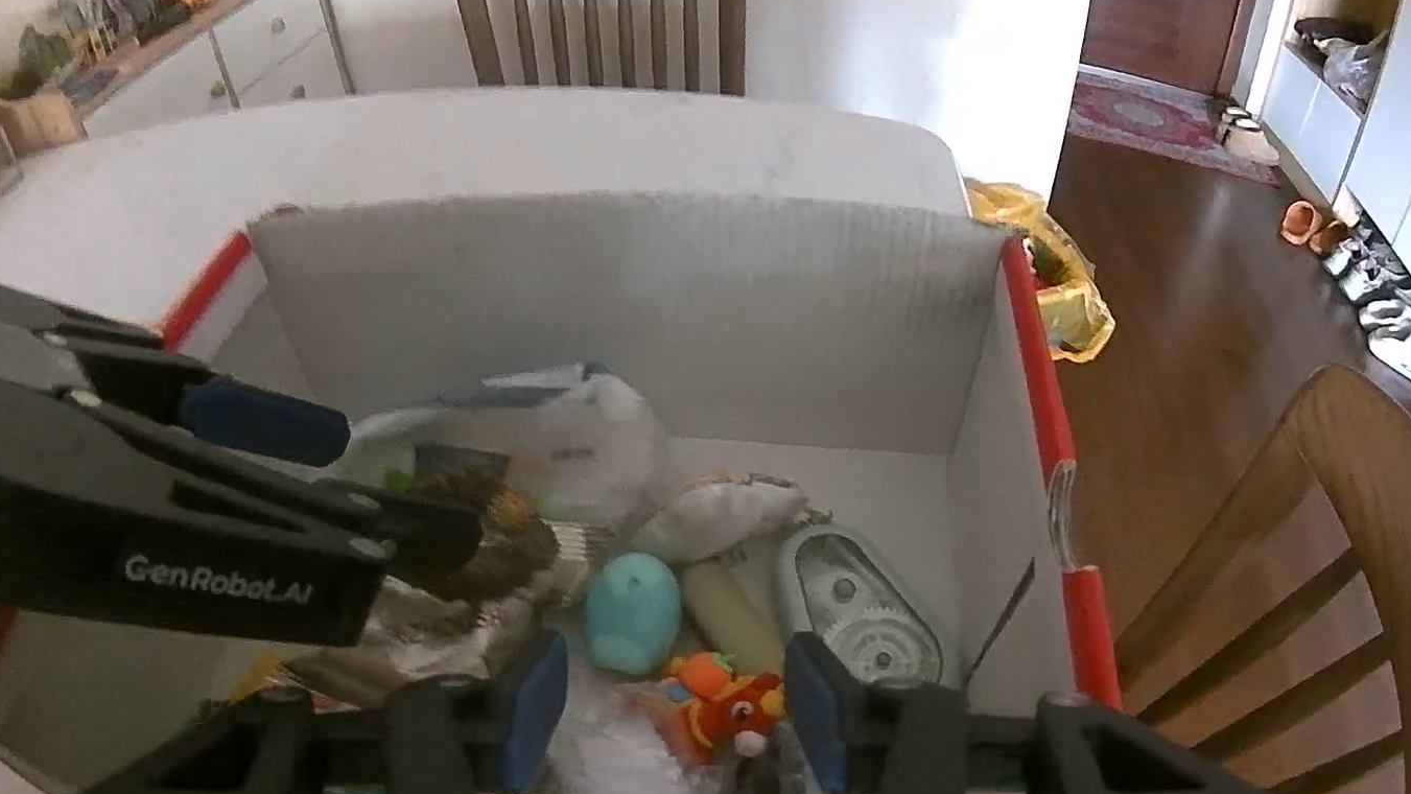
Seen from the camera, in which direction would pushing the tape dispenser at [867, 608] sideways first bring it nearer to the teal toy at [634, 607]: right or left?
Left.

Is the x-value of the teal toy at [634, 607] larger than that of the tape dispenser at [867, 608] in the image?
No.

